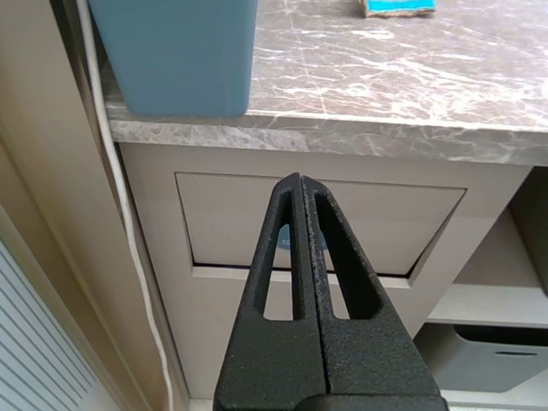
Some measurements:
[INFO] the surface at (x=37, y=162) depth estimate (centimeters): 38
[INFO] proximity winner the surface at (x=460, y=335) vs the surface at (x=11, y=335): surface at (x=11, y=335)
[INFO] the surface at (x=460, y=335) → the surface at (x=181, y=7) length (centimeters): 82
